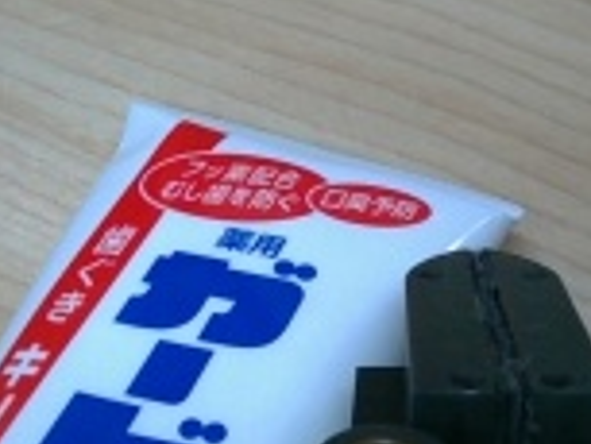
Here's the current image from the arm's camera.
**Question:** Which is farther away in this picture, point (106, 52) or point (538, 194)?
(A) point (106, 52) (B) point (538, 194)
**Answer:** A

**Question:** Which is farther away in this picture, point (542, 345) or point (473, 179)?
(A) point (542, 345) (B) point (473, 179)
**Answer:** B

**Question:** What is the distance between the camera and point (523, 1)?
(A) 24.3 cm (B) 14.3 cm
**Answer:** B

**Question:** Does point (515, 156) lie beyond 19 cm of the camera?
(A) No (B) Yes
**Answer:** A

**Question:** is point (291, 94) further away than 6 cm from cam
(A) Yes (B) No
**Answer:** A

**Question:** Between point (473, 179) and point (106, 52), what's the distance?
(A) 10.1 cm (B) 6.8 cm
**Answer:** B

